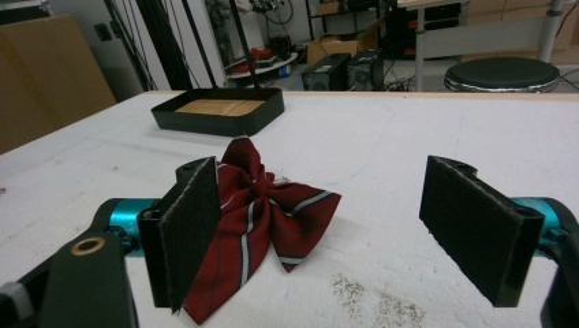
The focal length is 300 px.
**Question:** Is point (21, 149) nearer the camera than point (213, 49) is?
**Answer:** Yes.

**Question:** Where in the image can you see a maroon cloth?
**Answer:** (264, 205)

